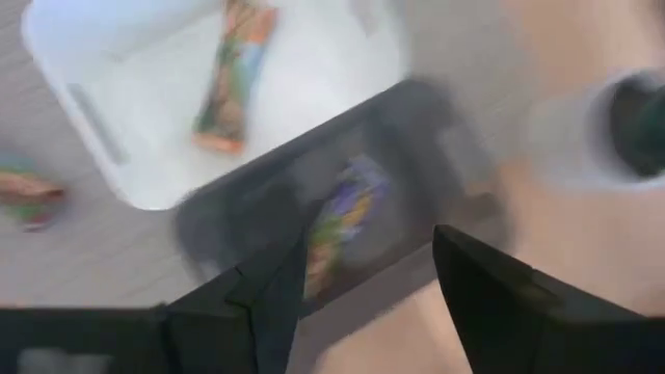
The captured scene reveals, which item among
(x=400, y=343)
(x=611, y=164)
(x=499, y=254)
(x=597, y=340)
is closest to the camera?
(x=597, y=340)

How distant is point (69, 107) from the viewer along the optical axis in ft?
0.633

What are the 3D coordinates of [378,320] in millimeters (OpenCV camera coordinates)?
(43, 119, 304)

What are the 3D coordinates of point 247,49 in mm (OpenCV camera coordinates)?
(-63, -105, 255)

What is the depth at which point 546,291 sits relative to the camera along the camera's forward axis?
64mm

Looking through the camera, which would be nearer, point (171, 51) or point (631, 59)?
point (171, 51)

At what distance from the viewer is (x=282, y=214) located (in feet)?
0.926

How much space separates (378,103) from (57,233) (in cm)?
25.8

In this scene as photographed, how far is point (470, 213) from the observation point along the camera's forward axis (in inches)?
11.37

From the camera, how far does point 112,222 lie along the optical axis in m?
0.262

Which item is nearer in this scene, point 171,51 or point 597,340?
point 597,340

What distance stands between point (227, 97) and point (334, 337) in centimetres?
19.2

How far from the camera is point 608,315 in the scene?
0.053 m

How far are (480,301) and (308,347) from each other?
0.188m

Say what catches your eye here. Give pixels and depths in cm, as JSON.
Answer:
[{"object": "purple-green bar", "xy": [348, 212], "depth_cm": 26.8}, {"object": "orange bar", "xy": [238, 72], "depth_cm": 25.3}, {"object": "dark grey bin", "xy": [417, 135], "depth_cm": 28.0}]

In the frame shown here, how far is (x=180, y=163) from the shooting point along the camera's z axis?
0.874 feet

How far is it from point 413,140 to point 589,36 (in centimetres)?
22.3

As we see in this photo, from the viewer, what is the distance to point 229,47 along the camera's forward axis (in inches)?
9.97
